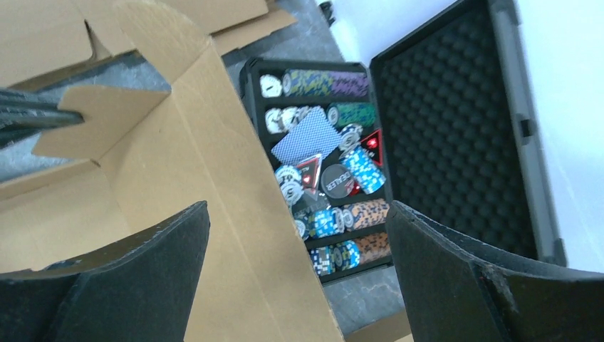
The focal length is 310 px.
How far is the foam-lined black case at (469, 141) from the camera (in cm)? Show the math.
Physical span ≈ 20.6 cm
Edges: (388, 157), (537, 128)
Apparent span = sqrt((537 - 388)^2 + (157 - 128)^2) = 152 px
Distance from the camera = focal length * physical span / apparent span = 310 * 20.6 / 152 = 42.0 cm
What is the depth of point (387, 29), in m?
0.49
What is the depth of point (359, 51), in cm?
55.9
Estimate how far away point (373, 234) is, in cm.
46.8
